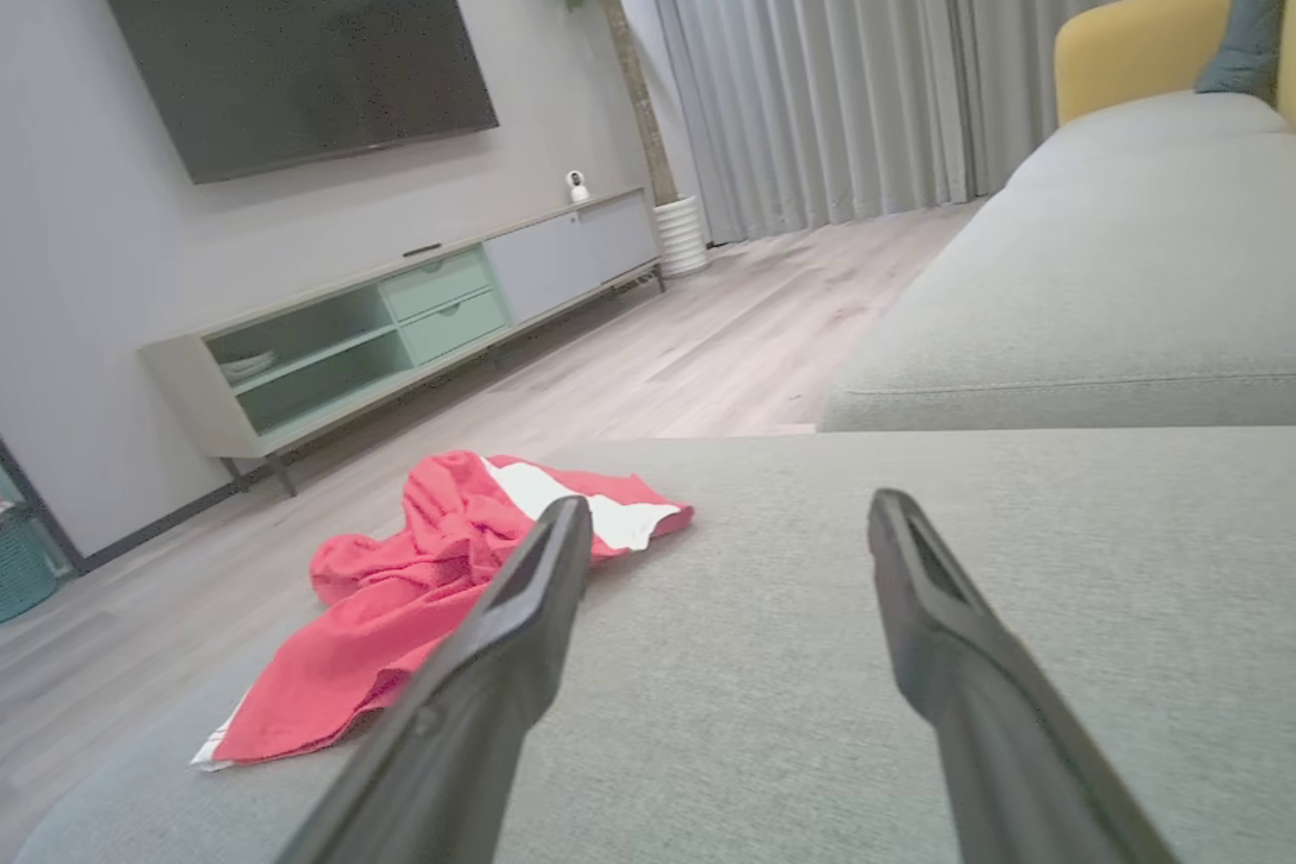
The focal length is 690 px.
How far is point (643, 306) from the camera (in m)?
3.182
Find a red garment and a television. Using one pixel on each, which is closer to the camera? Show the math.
Red garment: at (401, 584), depth ~ 38.5 cm
Television: at (289, 18), depth ~ 213.4 cm
Depths: 38.5 < 213.4
Closer to the camera: red garment
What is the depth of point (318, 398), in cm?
206.8
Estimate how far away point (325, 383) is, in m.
2.080
